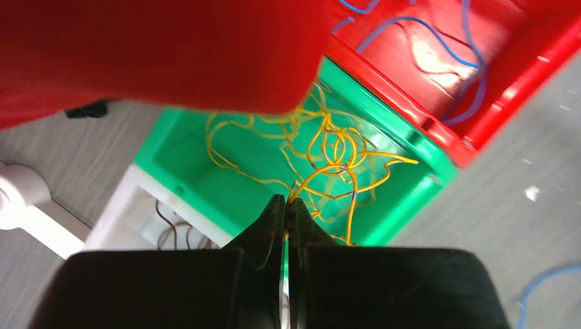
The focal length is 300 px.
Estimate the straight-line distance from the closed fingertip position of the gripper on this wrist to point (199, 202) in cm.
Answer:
6.7

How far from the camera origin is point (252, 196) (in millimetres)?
230

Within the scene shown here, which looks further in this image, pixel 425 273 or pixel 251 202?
pixel 251 202

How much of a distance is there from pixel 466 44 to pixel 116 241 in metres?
0.320

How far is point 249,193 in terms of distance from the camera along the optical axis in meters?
0.231

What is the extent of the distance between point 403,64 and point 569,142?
0.141m

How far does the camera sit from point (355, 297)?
31mm

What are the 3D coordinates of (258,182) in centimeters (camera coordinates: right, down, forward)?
(-2.7, 1.4, 25.4)

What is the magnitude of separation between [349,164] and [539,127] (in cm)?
14.5

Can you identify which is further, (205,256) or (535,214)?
(535,214)

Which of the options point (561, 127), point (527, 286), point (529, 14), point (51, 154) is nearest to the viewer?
point (529, 14)

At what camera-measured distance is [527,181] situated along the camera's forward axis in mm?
234

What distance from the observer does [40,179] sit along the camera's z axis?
285mm

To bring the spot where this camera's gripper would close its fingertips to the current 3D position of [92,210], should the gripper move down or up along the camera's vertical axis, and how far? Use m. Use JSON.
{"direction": "down", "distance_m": 0.026}

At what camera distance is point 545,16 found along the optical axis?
190mm

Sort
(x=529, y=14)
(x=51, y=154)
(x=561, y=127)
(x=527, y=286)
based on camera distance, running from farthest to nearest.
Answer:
(x=51, y=154) > (x=527, y=286) > (x=561, y=127) > (x=529, y=14)

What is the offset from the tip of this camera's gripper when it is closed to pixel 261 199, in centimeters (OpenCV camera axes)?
(-2.0, 0.8, 8.5)

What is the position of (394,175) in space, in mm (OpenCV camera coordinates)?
(81, 7, 230)

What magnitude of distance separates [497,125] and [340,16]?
13.0 cm

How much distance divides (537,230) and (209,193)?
0.867 feet

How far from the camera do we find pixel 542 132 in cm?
22.3

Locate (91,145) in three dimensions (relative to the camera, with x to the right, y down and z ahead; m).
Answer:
(-0.185, -0.019, 0.273)

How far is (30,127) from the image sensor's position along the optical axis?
0.275m

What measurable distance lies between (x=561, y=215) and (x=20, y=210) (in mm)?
469

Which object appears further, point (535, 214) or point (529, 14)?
point (535, 214)

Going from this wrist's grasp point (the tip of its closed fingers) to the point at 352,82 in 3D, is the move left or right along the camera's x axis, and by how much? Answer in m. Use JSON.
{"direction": "right", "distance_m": 0.036}

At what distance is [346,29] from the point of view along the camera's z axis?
0.216 m
